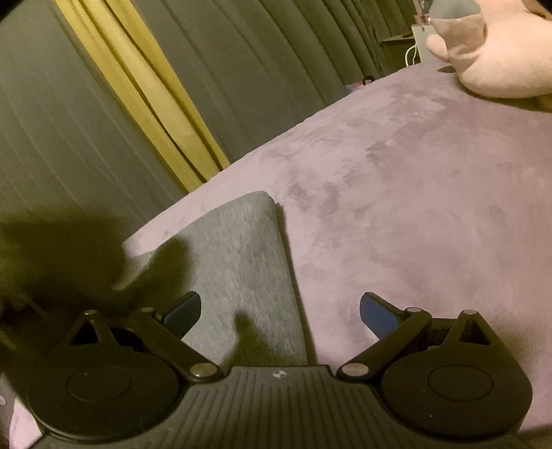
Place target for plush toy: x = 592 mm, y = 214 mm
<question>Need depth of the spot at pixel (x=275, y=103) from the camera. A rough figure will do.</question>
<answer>about 1104 mm</answer>
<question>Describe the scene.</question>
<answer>The view looks across a broad, soft surface covered in mauve fabric, with a grey-green fabric item in the middle and a pale plush toy at the upper right. Behind it is a dark grey backdrop with a yellow strip. Black gripper parts fill the bottom of the view, and a dark blur covers the left side.</answer>
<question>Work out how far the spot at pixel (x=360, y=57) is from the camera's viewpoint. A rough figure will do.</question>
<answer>about 1038 mm</answer>
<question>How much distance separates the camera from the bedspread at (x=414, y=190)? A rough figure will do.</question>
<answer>about 239 mm</answer>
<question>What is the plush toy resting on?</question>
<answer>The plush toy is resting on the mauve fabric.</answer>
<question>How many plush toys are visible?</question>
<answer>One</answer>
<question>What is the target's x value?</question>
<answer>592 mm</answer>
